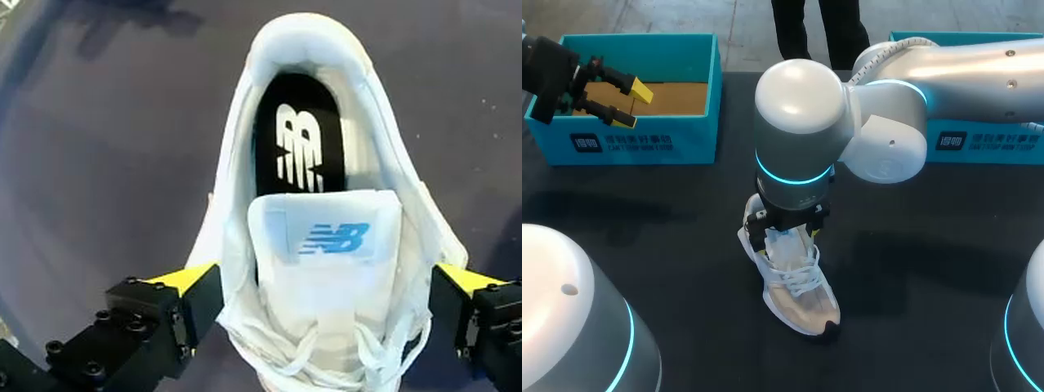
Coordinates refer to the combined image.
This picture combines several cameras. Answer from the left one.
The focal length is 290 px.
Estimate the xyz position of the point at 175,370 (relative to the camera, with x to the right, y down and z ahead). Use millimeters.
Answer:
(-30, 54, 78)

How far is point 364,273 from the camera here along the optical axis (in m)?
0.12

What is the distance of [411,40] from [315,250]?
0.20 metres

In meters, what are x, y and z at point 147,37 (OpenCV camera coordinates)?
(-0.125, -0.153, 0.254)

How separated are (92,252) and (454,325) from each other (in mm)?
294

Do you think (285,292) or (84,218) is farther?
(84,218)

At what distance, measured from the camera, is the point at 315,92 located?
0.13 m

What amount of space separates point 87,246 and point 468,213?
346 mm

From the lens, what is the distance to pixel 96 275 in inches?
9.99

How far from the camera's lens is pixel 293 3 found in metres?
0.22

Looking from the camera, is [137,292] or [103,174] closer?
[137,292]

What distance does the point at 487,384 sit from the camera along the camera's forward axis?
0.566 ft

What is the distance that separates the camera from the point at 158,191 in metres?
0.24

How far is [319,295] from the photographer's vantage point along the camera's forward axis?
12.8cm

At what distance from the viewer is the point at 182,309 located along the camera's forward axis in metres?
0.09

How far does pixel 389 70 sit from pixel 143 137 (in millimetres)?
219

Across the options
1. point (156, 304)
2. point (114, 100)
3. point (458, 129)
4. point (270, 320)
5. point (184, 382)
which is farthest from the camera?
point (114, 100)
